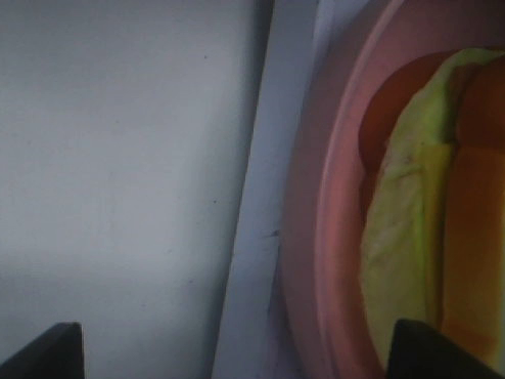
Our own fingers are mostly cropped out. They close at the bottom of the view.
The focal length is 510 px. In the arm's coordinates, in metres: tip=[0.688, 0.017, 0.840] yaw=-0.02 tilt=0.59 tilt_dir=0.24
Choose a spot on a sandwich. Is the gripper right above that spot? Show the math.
Sandwich: at (442, 236)
Spot straight below the gripper: (100, 261)
Offset right in the image ≈ 0.096 m
Offset up in the image ≈ 0.015 m
Image right, in the arm's axes = (cos(yaw), sin(yaw)) = (cos(-0.02), sin(-0.02)) = (1.000, -0.020)
Image up, in the arm's axes = (-sin(yaw), cos(yaw)) = (0.020, 1.000)
Move = offset right × image right + offset up × image up = 0.096 × (1.000, -0.020) + 0.015 × (0.020, 1.000) = (0.096, 0.013) m
Goal = tip + move = (0.688, 0.017) + (0.096, 0.013) = (0.784, 0.030) m
Length of the move = √(0.096² + 0.013²) = 0.097 m
Lined up (within 0.02 m)? 0.097 ≥ 0.02, so no
